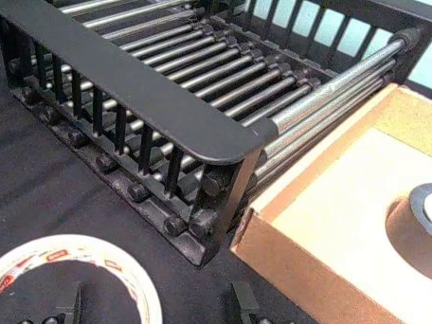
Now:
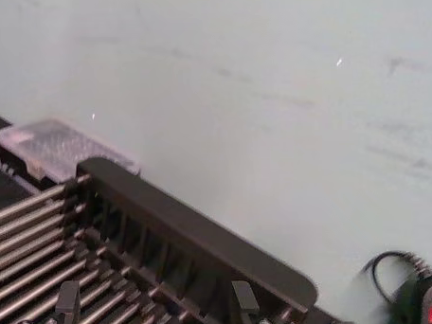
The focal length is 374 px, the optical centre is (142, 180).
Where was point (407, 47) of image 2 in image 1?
out of view
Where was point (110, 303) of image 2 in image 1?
[241, 60]
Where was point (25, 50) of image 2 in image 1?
out of view
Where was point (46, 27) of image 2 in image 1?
out of view
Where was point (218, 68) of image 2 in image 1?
out of view
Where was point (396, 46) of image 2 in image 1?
out of view
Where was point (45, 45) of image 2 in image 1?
out of view
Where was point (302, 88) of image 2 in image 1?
out of view
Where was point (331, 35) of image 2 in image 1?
out of view
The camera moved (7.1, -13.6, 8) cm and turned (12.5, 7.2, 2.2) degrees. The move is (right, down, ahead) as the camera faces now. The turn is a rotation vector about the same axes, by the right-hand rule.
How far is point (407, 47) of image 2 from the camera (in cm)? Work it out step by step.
Same point in image 1: out of view, so can't triangulate
Depth by eye ≈ 23.6 cm
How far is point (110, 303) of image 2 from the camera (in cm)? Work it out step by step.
Same point in image 1: (241, 60)
Lens distortion: small
Without the rotation = (241, 60) rotated by (-12.5, -7.2, -2.2) degrees = (186, 145)
Parallax in y = 145 - 303 = -158 px
Pixels from centre = 145 - 180 = -35 px
Depth = (focal length × move down - pixels from centre × move ahead) / parallax = (374 × (-13.6) - (-35) × 8) / (-158) = (-5086.4 - (-280)) / (-158) = -4806.4 / (-158) = 30.4 cm
